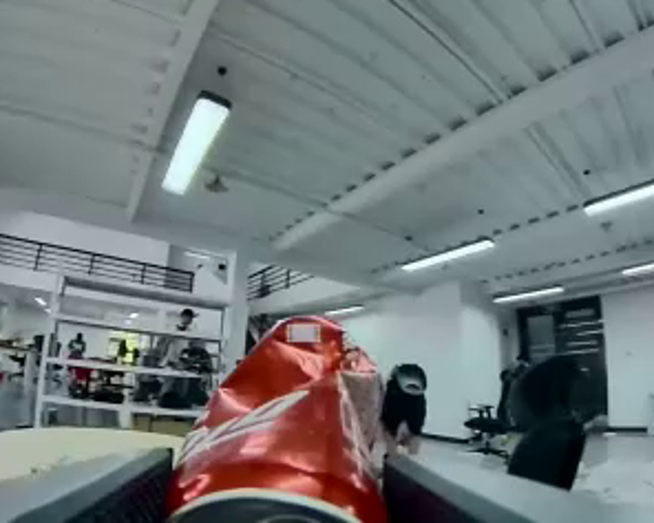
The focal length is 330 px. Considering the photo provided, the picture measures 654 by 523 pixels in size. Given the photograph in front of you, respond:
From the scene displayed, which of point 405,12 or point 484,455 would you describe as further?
point 484,455

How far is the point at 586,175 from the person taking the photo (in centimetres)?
266.3

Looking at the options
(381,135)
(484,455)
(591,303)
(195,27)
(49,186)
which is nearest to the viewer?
(195,27)

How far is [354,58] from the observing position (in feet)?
5.958

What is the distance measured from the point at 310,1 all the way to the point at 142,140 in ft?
5.588

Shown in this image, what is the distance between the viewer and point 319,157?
2.730 metres

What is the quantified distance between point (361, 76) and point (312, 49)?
34.9cm

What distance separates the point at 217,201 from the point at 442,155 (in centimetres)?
222.9

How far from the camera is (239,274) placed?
4.035 m

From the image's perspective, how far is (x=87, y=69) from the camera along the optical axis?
1.650 metres

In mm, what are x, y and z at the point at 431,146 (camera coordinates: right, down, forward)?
(807, -877, 2486)

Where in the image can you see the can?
(279, 464)

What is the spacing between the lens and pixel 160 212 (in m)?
3.569

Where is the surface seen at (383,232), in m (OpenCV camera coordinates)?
(0.675, -0.345, 3.996)

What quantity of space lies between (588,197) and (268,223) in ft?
11.422

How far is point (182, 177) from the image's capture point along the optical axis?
7.660 ft

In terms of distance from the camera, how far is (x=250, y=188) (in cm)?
316.6

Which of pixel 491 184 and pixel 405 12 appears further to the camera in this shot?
pixel 491 184
